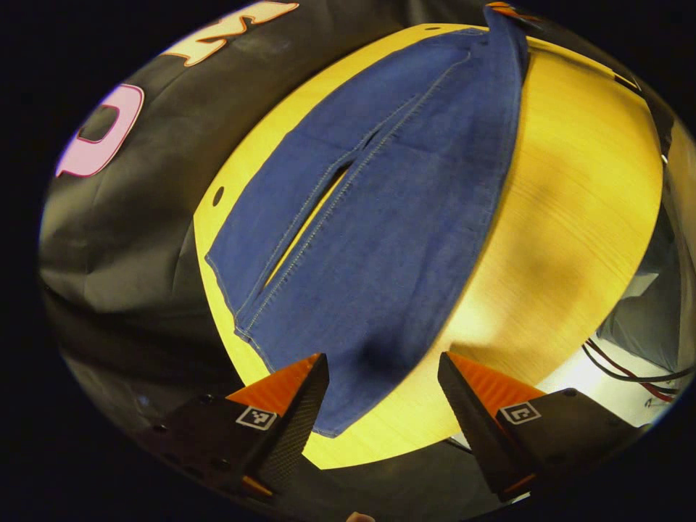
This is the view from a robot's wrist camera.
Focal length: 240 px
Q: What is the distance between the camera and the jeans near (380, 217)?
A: Roughly 0.168 m
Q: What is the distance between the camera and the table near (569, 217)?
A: Roughly 0.091 m
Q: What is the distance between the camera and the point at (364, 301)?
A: Roughly 0.160 m
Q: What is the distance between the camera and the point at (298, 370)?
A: Roughly 0.112 m
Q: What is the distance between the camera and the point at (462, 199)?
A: Roughly 0.134 m
